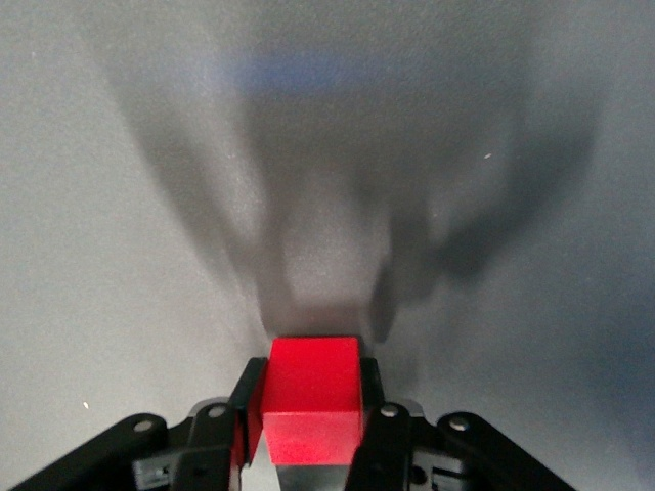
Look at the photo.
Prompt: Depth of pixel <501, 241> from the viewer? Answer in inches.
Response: The depth is 5.4 in.

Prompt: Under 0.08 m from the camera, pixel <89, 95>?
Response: no

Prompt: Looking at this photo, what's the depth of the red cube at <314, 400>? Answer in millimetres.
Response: Maybe 135 mm.

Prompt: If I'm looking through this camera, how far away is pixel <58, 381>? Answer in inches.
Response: It's 7.2 in away.

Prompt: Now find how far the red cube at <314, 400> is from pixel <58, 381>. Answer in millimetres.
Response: 131 mm or so.

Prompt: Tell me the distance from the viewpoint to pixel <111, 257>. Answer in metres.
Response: Pixel <111, 257> sits about 0.144 m away.

